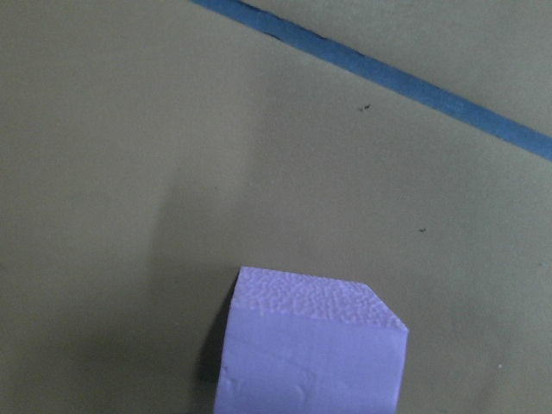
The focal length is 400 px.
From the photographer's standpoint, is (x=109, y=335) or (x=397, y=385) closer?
(x=397, y=385)

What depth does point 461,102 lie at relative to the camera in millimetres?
189

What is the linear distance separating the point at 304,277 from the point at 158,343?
7.8 cm

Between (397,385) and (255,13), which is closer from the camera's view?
(397,385)

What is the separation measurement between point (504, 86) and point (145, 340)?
21.1 centimetres

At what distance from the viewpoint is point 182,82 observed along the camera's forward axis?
18.5cm

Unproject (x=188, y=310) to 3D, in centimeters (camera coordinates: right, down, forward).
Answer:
(-4.3, 5.0, 19.2)

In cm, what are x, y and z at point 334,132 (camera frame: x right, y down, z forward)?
(2.7, -3.5, 18.9)

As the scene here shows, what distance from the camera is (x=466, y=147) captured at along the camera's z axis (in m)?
0.191

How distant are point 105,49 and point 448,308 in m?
0.204

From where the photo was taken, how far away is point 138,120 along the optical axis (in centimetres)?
18.6

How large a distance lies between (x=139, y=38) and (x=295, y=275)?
13.2 centimetres

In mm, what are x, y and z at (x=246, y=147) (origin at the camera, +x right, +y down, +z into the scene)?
(-15, -28, 188)

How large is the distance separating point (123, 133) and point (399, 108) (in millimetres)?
130

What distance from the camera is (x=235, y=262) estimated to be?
0.628 feet

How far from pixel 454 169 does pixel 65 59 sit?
189 millimetres

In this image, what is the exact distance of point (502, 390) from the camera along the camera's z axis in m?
0.199

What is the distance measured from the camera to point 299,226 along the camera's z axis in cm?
19.1

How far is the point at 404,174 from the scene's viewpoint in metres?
0.191

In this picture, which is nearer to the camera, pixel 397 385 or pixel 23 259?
pixel 397 385

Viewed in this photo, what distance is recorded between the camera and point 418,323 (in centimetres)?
19.6
